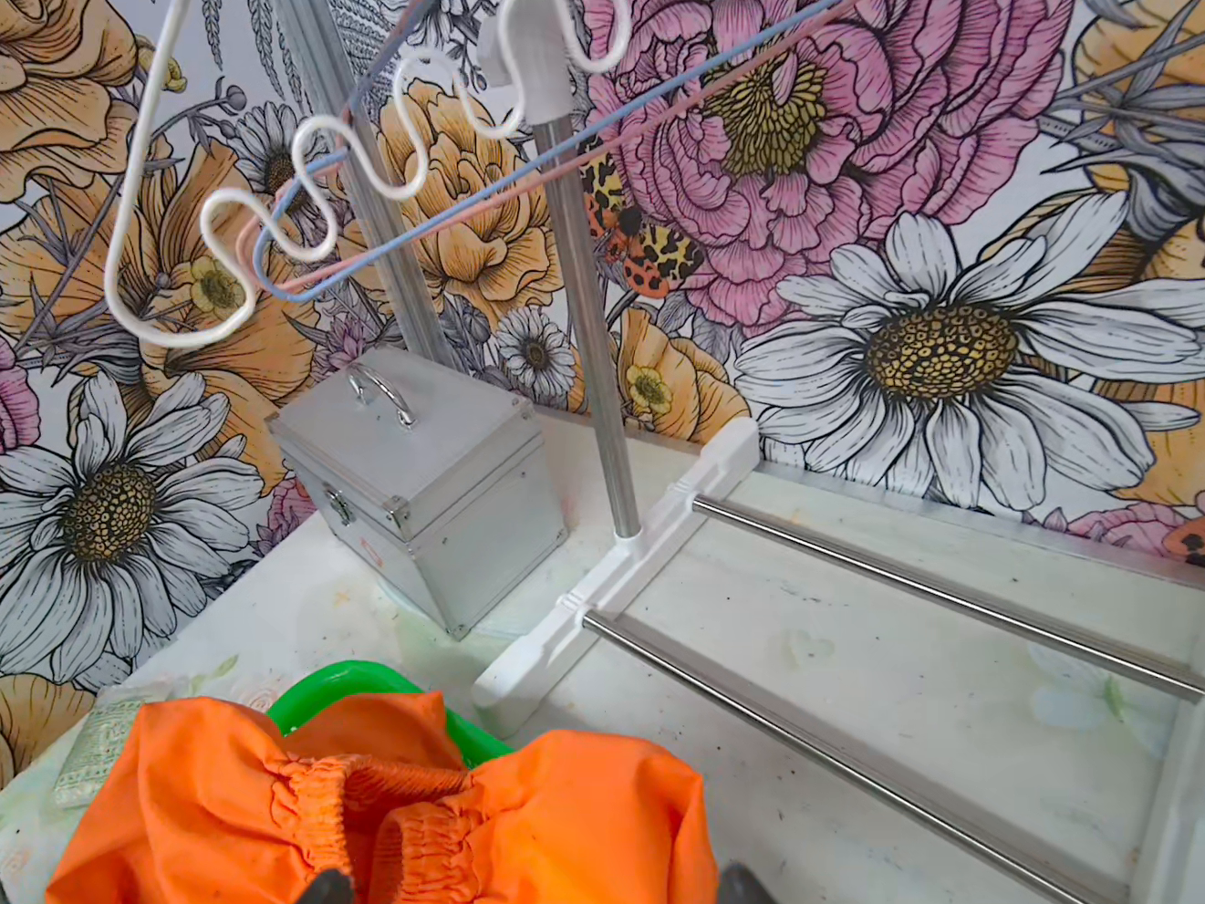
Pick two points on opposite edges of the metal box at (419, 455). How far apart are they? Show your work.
Real size ≈ 27.6 cm
Endpoints: (339, 372), (530, 570)
Apparent size = √((530 - 339)² + (570 - 372)²) = 275 px
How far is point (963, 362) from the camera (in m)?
0.487
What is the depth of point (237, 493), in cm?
75.1
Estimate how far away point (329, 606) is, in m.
0.662
